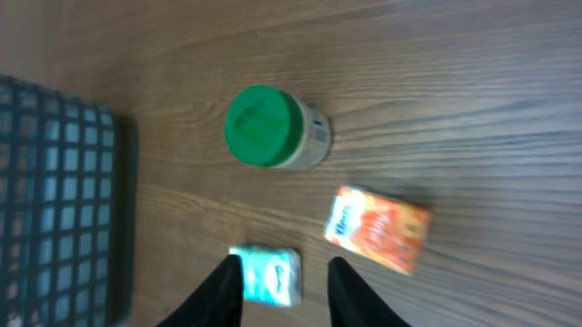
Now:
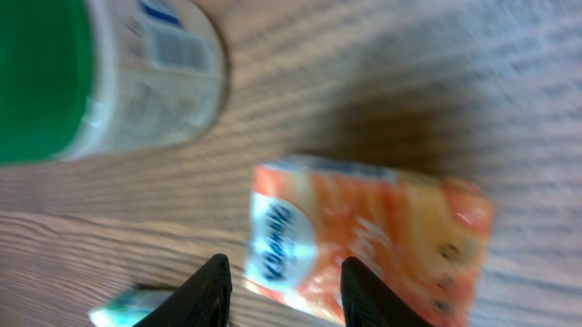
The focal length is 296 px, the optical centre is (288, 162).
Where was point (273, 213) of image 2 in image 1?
[344, 207]
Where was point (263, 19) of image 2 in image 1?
[352, 125]
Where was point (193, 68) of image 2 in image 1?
[322, 142]
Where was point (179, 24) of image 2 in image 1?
[320, 125]
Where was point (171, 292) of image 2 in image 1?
[272, 247]
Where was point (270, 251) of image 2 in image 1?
[339, 223]
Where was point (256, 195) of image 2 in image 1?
[338, 198]
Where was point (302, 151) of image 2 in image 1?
[359, 185]
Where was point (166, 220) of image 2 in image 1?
[278, 208]
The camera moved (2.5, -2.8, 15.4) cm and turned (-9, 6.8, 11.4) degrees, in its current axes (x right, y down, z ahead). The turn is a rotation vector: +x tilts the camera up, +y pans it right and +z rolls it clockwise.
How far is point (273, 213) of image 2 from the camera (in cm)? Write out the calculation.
Same point in image 1: (344, 207)
Lens distortion: small
Without the rotation = (344, 207) rotated by (9, -6.8, -11.4) degrees = (311, 152)
Parallax in y = 152 - 213 = -61 px
Pixels from centre = 152 - 162 = -10 px
Depth = (focal length * move down - pixels from centre * move ahead) / parallax = (296 * (-2.8) - (-10) * 15.4) / (-61) = (-828.8 - (-154)) / (-61) = -674.8 / (-61) = 11.1 cm
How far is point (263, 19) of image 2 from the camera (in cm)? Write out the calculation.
Same point in image 1: (352, 125)
Lens distortion: small
Without the rotation = (352, 125) rotated by (9, -6.8, -11.4) degrees = (304, 69)
Parallax in y = 69 - 19 = 50 px
Pixels from centre = 69 - 162 = -93 px
Depth = (focal length * move down - pixels from centre * move ahead) / parallax = (296 * (-2.8) - (-93) * 15.4) / 50 = (-828.8 - (-1432.2)) / 50 = 603.4 / 50 = 12.1 cm
